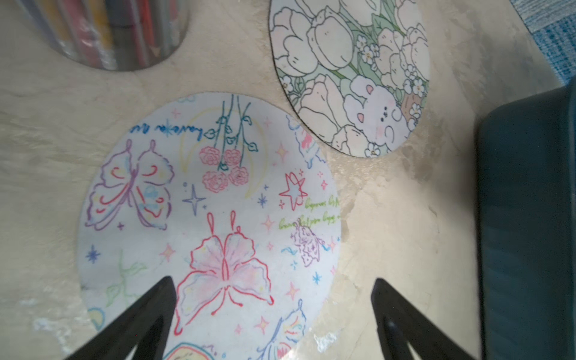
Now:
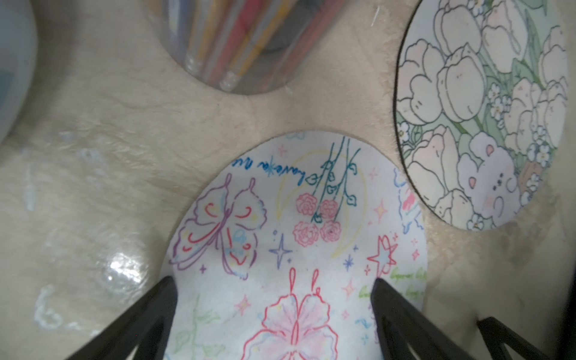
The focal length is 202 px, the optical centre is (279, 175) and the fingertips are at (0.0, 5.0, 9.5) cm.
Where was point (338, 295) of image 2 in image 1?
[259, 230]
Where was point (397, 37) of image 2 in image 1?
[265, 9]
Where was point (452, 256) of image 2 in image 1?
[360, 182]
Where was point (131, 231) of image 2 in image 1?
[43, 204]
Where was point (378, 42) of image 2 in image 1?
[248, 14]
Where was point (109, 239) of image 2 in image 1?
[21, 215]
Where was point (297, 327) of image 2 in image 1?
[226, 264]
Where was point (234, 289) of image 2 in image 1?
[156, 239]
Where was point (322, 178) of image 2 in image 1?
[219, 132]
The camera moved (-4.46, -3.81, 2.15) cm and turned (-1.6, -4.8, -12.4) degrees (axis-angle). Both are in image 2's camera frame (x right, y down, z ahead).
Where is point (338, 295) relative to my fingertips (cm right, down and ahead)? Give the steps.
In image 1: (259, 230)
Lens distortion: small
With the camera's turn undone = (259, 230) rotated by (1.6, 4.8, 12.4) degrees = (265, 220)
Disparity in y = 220 - 295 = -75 px
Pixels from centre = 220 - 175 = 45 px
Depth = (focal length * move down - pixels from centre * move ahead) / disparity = (202 * (-3.81) - 45 * 2.15) / (-75) = (-769.62 - 96.75) / (-75) = -866.37 / (-75) = 11.6 cm
Right of the camera ~ 3.4 cm
Down from the camera ~ 6.5 cm
Offset = (right, down, depth) - fingertips = (3.4, 6.5, 11.6) - (0.0, 5.0, 9.5) = (3.4, 1.5, 2.1) cm
Between the fingers? no
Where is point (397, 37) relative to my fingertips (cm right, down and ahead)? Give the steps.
In image 1: (265, 9)
Lens distortion: small
With the camera's turn undone = (265, 9) rotated by (1.6, 4.8, 12.4) degrees = (319, 1)
Disparity in x = 319 - 397 = -78 px
Pixels from centre = 319 - 279 = 40 px
Depth = (focal length * move right - pixels from centre * move ahead) / disparity = (202 * (-4.46) - 40 * 2.15) / (-78) = (-900.92 - 86) / (-78) = -986.92 / (-78) = 12.7 cm
Right of the camera ~ 7.5 cm
Down from the camera ~ -8.1 cm
Offset = (right, down, depth) - fingertips = (7.5, -8.1, 12.7) - (0.0, 5.0, 9.5) = (7.5, -13.1, 3.2) cm
Between the fingers? no
